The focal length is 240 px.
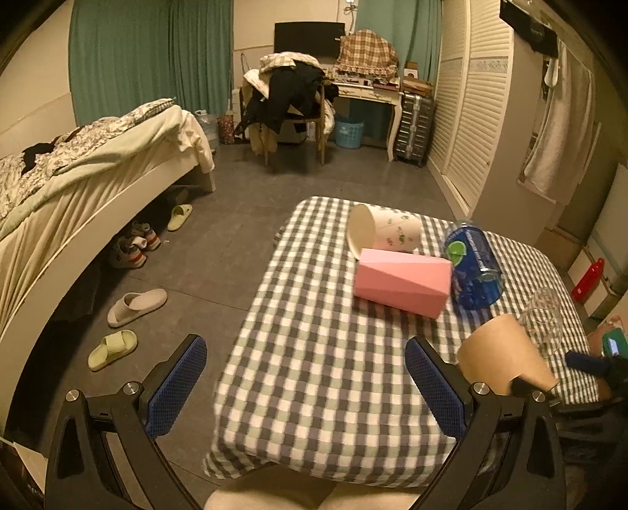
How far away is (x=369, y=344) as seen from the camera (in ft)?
0.716

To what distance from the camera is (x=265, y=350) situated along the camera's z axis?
0.212 meters

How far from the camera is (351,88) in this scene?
1.658 metres

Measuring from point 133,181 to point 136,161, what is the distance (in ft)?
0.300

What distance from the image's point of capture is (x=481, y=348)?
0.158 m

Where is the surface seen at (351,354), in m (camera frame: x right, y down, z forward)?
(0.044, 0.079, 0.211)

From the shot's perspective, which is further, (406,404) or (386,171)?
(386,171)

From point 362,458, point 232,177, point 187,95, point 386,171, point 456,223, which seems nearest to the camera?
point 362,458

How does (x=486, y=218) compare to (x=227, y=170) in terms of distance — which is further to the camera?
(x=227, y=170)

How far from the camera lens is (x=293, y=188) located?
1.523 m

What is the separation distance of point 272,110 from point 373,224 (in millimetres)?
1407

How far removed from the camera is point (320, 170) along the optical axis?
177.2 centimetres

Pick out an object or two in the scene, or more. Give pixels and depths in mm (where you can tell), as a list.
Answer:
- blue bottle [473, 268]: 222 mm
- white cup [383, 233]: 261 mm
- checked table [314, 333]: 226 mm
- pink box [402, 280]: 215 mm
- brown cup [506, 353]
- clear glass [544, 317]

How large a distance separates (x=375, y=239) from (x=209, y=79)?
3.290m

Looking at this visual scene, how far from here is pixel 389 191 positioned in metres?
1.572

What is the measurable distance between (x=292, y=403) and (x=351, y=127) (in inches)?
96.98

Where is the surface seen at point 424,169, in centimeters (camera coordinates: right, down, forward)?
(116.9, -97.1, 200.1)

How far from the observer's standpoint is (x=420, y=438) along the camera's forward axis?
0.147 meters
